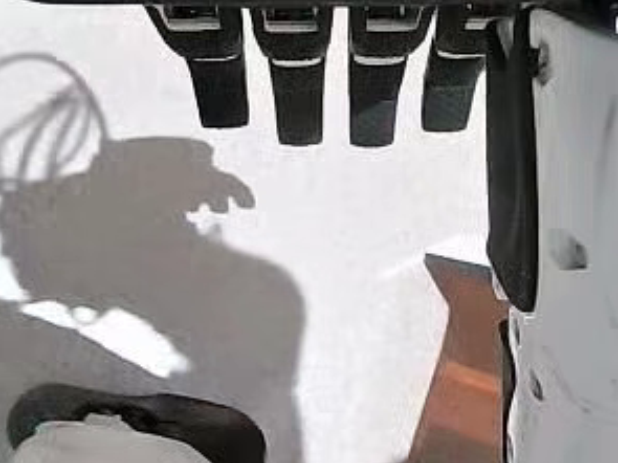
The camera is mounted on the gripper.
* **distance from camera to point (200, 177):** 56.6 cm
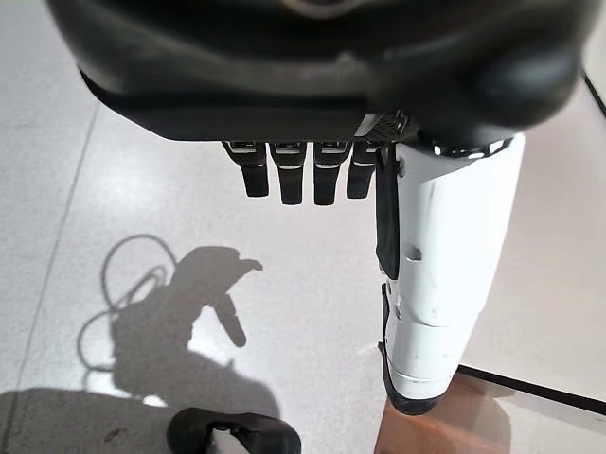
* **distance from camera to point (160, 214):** 50.1 cm
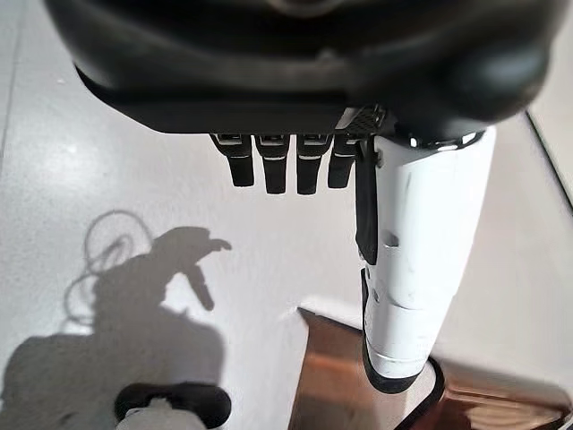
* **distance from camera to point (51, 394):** 43.7 cm
